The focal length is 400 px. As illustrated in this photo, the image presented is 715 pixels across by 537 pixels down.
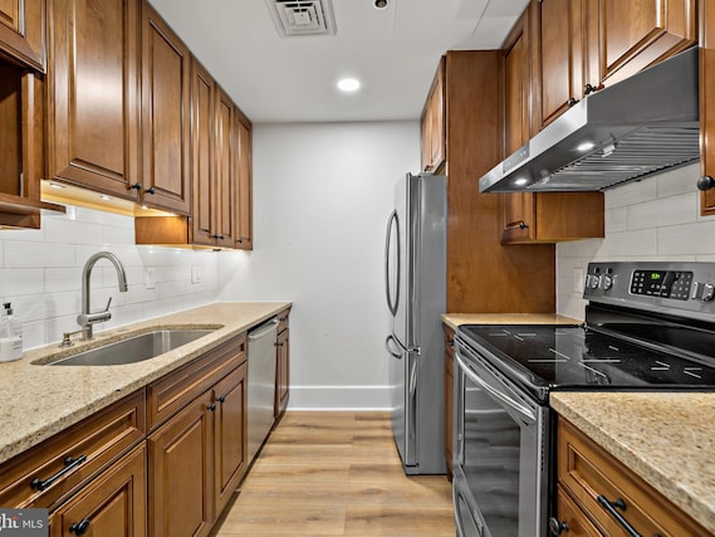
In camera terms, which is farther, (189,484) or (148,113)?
(148,113)

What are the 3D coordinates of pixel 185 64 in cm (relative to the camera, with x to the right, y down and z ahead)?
(-93, -110, 219)

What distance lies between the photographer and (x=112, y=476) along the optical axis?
1061mm

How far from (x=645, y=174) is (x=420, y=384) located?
149 cm

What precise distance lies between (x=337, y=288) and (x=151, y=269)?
4.86ft

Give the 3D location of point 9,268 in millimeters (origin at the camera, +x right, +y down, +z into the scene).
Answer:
(-1248, 0, 1462)

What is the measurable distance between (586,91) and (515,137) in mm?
690

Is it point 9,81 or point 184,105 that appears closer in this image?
point 9,81

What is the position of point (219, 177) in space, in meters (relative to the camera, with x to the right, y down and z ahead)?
(-0.93, -0.61, 2.72)

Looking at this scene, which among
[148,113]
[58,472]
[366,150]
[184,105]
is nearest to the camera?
[58,472]

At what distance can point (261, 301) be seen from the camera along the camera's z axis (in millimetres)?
3471

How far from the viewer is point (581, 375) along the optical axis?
1108 mm

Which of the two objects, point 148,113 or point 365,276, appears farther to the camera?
point 365,276

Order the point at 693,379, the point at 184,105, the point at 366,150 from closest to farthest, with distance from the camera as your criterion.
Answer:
the point at 693,379
the point at 184,105
the point at 366,150

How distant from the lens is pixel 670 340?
137cm

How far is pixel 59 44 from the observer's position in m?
1.28

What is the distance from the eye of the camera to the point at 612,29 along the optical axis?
4.29ft

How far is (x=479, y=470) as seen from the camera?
1489 millimetres

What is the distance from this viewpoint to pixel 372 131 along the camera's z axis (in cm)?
341

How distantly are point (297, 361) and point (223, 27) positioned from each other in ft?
8.11

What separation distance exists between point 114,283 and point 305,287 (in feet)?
5.25

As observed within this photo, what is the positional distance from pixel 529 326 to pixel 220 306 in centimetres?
228

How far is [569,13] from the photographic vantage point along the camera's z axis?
1576 millimetres
